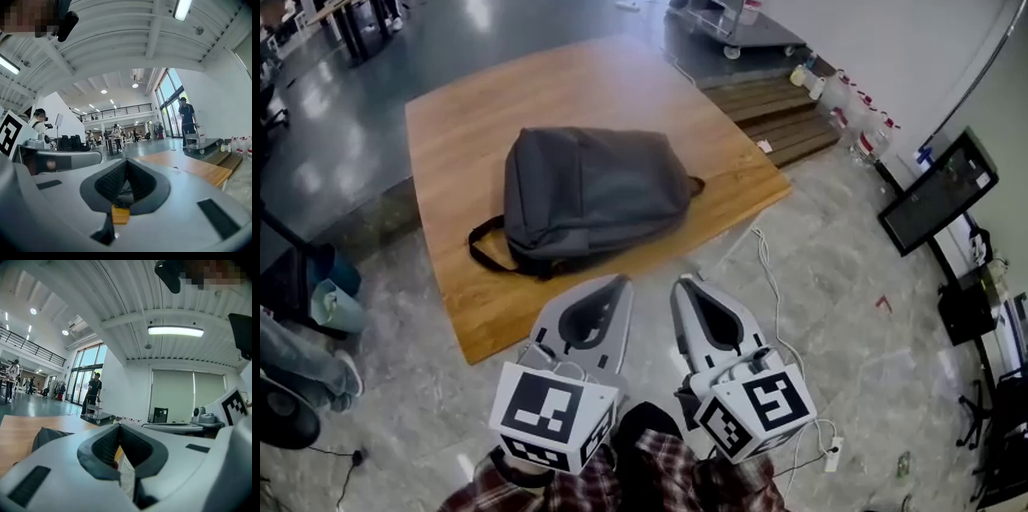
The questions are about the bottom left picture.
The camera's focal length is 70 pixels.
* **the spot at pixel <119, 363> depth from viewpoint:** 346.8 cm.
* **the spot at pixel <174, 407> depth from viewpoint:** 253.1 cm.
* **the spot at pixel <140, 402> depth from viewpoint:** 279.5 cm.
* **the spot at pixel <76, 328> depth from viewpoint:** 374.5 cm.
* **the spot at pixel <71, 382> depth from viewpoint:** 484.8 cm.
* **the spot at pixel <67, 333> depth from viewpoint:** 381.7 cm.
